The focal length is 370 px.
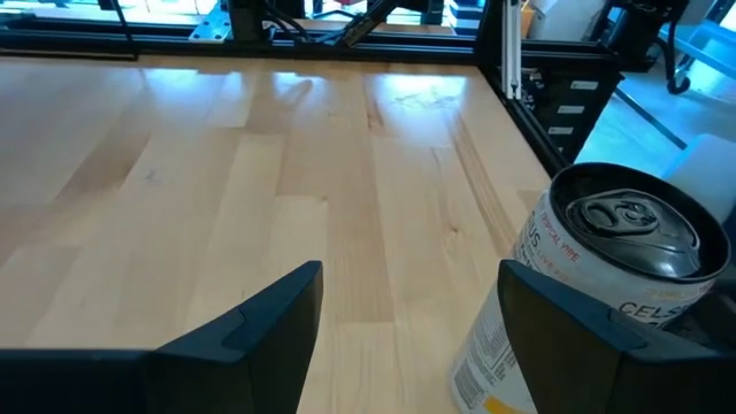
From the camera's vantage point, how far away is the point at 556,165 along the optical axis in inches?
15.82

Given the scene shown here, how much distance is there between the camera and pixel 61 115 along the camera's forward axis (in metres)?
0.406

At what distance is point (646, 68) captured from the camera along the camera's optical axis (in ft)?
1.971

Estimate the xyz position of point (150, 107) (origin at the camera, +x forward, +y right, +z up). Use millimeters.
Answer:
(431, -258, 121)

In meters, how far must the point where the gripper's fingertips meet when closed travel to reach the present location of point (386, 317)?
0.160

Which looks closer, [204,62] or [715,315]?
[715,315]

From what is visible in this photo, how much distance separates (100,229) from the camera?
0.297 m

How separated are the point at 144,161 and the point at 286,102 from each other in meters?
0.176

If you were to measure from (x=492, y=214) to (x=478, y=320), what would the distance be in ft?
0.571

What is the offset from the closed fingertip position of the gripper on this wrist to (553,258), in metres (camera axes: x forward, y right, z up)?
(0.012, 0.050, 0.004)

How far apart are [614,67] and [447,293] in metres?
0.540

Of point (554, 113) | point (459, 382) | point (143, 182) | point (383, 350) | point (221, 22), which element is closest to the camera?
point (459, 382)

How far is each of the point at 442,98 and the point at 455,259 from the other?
0.276 meters

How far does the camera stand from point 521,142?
0.436 meters

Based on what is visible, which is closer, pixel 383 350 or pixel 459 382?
pixel 459 382

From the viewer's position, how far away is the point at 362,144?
408 mm

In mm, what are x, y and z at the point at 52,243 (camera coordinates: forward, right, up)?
(283, -245, -25)

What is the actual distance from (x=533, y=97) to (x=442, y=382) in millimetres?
541

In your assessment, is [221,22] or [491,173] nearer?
[491,173]

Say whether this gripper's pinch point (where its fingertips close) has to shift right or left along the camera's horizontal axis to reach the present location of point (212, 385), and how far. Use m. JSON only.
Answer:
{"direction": "left", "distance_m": 0.031}

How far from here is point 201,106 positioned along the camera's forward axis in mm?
439

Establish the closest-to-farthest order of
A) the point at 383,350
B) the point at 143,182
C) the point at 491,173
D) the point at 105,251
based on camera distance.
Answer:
1. the point at 383,350
2. the point at 105,251
3. the point at 143,182
4. the point at 491,173

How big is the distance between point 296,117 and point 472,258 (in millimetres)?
261

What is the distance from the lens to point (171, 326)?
243mm

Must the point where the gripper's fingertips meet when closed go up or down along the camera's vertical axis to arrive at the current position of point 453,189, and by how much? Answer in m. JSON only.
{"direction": "up", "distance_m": 0.041}

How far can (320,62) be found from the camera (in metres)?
0.550

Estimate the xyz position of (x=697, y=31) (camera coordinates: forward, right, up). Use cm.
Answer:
(220.8, 195.0, 107.4)
